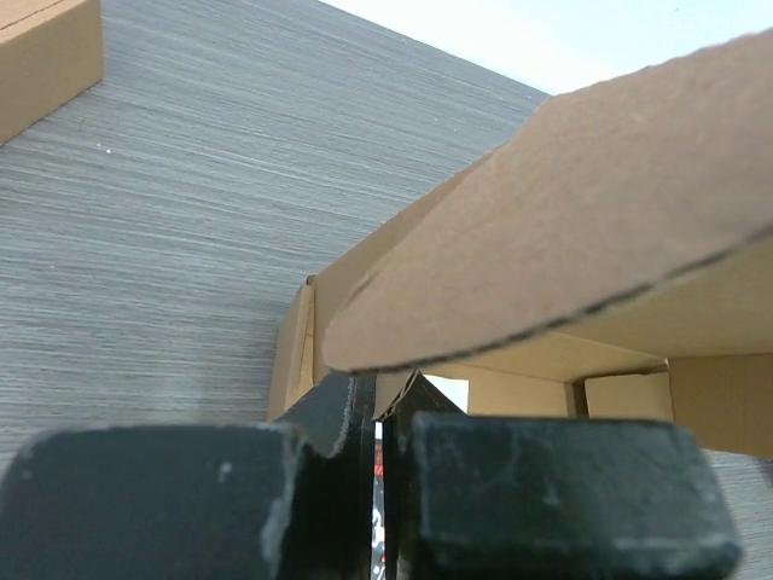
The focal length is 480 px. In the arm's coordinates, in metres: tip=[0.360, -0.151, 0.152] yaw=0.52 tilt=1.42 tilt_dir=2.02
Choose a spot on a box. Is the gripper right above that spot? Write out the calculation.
Box: at (52, 59)
Where the gripper would land: (270, 441)
Offset right in the picture ≈ -0.151 m
Offset up in the picture ≈ 0.177 m
Picture right, in the arm's axes = (cos(yaw), sin(yaw)) = (cos(0.52), sin(0.52)) = (0.868, 0.497)
Picture up, in the arm's axes = (-sin(yaw), cos(yaw)) = (-0.497, 0.868)
Move = offset right × picture right + offset up × picture up = -0.151 × (0.868, 0.497) + 0.177 × (-0.497, 0.868) = (-0.219, 0.079) m
Goal = tip + move = (0.360, -0.151) + (-0.219, 0.079) = (0.141, -0.072) m
Length of the move = √((-0.219)² + 0.079²) = 0.233 m
Lined up (within 0.02 m)? 0.233 ≥ 0.02, so no
